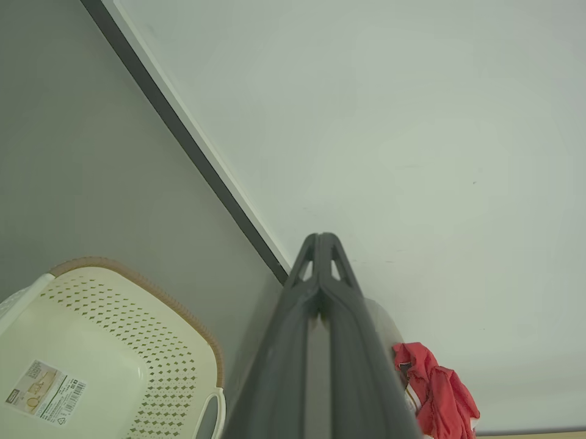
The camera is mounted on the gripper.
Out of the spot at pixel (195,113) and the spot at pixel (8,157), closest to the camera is the spot at pixel (8,157).
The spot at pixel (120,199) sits 54.5 cm from the camera.
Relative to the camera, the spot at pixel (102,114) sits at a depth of 55.3 cm.
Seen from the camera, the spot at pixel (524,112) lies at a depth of 51.0 cm.
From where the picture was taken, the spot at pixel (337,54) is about 52.0 cm away.
